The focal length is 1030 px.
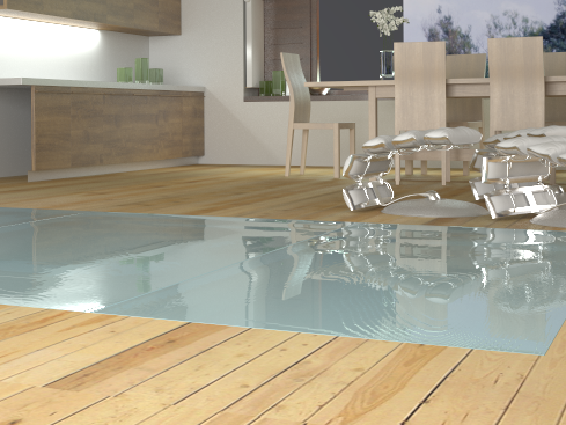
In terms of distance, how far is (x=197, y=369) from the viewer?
2.08 meters

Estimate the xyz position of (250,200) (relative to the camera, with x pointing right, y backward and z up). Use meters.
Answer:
(-0.19, -6.09, 0.07)

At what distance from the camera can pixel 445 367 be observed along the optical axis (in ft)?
7.02

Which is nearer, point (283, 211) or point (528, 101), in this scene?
point (283, 211)

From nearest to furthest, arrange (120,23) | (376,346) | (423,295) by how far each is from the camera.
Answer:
1. (376,346)
2. (423,295)
3. (120,23)

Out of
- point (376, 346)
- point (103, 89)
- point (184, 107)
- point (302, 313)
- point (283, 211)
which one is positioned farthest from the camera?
point (184, 107)

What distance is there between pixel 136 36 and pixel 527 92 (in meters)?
4.68

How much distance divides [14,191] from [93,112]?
186 cm

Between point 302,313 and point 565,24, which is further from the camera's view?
point 565,24

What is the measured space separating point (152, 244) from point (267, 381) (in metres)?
2.08

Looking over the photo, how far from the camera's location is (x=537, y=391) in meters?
1.97

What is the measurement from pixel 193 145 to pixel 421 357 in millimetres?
8270

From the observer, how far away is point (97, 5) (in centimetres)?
897

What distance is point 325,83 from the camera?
784cm

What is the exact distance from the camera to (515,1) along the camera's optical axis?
9.81 metres

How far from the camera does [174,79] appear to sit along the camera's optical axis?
419 inches

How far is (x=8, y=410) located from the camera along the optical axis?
5.81ft

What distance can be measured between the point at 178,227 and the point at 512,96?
3343mm

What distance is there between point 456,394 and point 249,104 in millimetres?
8574

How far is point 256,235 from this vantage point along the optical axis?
4.35m

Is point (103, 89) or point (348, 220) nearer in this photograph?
point (348, 220)

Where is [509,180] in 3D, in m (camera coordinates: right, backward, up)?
(1.08, -5.06, 0.16)

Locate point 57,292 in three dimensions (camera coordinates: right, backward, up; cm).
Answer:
(-65, -294, -23)
